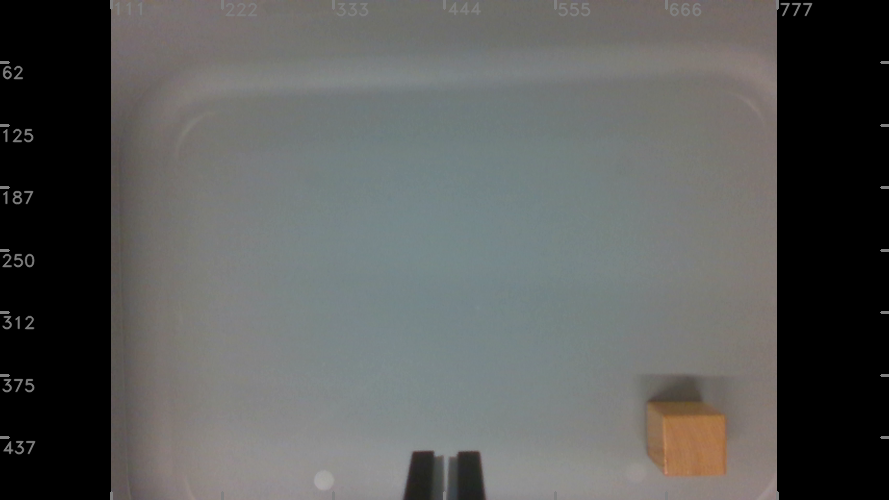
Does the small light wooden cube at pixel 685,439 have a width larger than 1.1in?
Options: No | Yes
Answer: Yes
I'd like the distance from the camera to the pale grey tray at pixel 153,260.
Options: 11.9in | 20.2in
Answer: 20.2in
